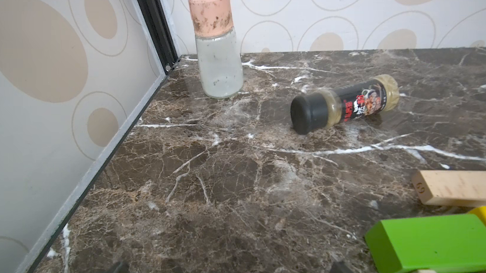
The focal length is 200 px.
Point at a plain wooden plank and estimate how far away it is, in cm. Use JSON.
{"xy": [445, 187], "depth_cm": 16.0}
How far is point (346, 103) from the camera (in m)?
0.21
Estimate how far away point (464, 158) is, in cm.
18.9
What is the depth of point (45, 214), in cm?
25.3
